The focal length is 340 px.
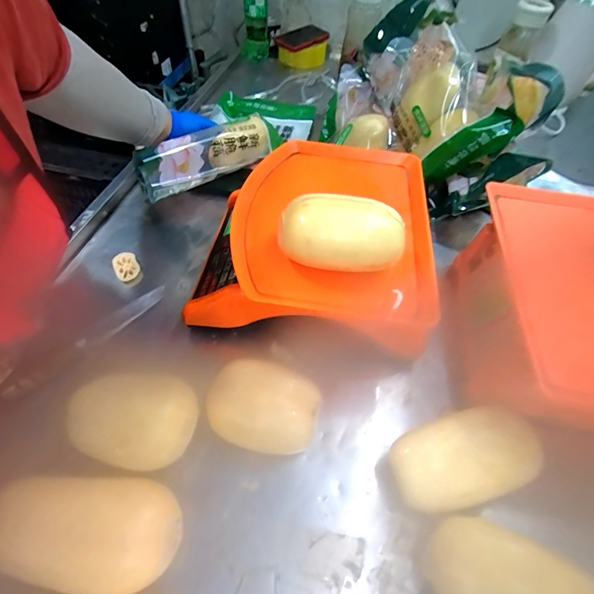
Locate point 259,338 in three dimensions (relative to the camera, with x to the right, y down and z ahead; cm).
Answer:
(-4.9, 5.3, 44.4)

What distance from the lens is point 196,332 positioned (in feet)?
1.46

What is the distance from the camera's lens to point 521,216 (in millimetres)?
463

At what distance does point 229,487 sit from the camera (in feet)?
1.11

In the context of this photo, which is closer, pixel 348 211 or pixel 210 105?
pixel 348 211

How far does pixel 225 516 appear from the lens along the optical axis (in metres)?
0.33

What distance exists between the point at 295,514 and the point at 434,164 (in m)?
0.54

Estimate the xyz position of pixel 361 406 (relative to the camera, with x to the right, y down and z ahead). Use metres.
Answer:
(0.072, 0.123, 0.385)

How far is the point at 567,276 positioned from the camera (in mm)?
515

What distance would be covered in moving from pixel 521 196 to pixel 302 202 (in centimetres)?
30.5

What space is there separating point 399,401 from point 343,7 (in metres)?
1.06

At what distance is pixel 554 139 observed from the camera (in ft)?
2.62

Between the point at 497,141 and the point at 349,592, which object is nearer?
the point at 349,592

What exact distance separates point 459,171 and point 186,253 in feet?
1.55

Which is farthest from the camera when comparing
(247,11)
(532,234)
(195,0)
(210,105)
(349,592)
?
(195,0)

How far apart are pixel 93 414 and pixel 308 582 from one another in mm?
238

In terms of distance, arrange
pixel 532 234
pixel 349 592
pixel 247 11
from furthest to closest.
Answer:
1. pixel 247 11
2. pixel 532 234
3. pixel 349 592

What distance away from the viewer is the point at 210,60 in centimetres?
100.8

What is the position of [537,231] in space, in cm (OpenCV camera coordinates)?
(33.3, -9.1, 47.5)

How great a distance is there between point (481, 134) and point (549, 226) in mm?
162

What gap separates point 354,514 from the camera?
328 mm

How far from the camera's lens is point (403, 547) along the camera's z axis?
12.19 inches

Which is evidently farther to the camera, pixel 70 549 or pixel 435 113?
pixel 435 113
